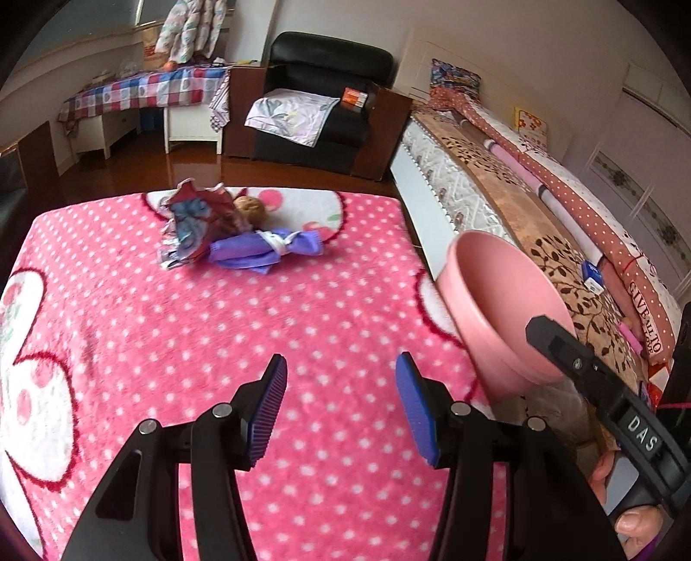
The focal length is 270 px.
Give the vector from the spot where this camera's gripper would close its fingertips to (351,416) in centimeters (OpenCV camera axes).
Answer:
(0.6, 5.1, 4.1)

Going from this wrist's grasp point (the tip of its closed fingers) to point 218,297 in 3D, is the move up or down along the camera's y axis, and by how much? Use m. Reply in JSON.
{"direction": "up", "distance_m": 0.031}

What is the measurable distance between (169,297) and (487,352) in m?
0.28

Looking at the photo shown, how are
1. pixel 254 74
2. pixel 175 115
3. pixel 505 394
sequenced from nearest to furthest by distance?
pixel 505 394
pixel 254 74
pixel 175 115

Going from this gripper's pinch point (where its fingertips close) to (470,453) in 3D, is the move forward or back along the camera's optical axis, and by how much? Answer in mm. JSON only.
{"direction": "back", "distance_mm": 74}

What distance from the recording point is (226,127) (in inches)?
42.43

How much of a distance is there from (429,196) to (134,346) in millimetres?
1007

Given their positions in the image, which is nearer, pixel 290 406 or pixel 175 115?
pixel 290 406

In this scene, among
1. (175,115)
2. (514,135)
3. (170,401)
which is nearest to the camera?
(170,401)

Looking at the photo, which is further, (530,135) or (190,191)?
(530,135)

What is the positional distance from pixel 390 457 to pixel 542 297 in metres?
0.33

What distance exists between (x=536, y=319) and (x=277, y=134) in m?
1.34

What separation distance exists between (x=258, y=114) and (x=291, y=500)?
4.510 feet

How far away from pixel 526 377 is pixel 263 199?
323 millimetres

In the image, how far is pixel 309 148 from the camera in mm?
1214

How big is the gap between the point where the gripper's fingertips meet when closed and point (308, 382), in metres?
0.06

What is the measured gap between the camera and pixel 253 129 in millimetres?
1107

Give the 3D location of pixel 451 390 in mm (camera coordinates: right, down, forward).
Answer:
(89, 81, 197)

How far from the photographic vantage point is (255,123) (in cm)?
104.7

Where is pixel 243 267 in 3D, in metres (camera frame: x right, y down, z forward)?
(-0.086, -0.022, 0.216)

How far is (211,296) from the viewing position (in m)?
0.20

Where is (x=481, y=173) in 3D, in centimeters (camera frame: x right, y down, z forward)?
(40.7, -35.4, 65.4)

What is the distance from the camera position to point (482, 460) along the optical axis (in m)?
0.05

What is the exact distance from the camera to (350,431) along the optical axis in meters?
0.16

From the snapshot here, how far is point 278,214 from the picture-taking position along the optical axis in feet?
0.89

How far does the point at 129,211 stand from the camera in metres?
0.21

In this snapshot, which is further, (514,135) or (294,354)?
(514,135)
